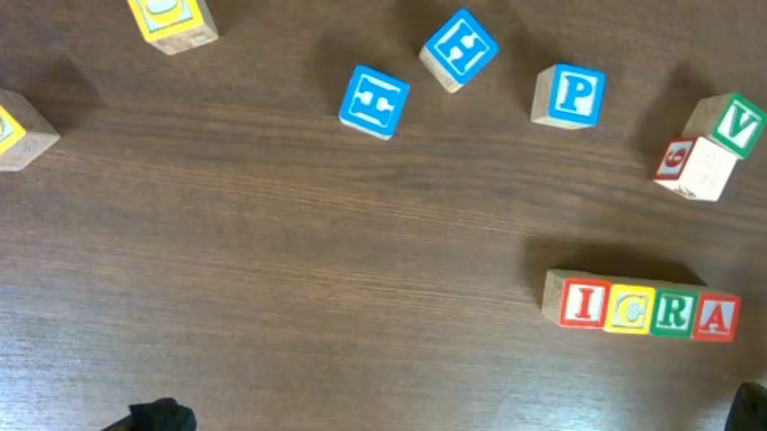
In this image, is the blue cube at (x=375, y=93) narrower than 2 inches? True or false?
true

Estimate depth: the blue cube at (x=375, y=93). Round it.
11 inches

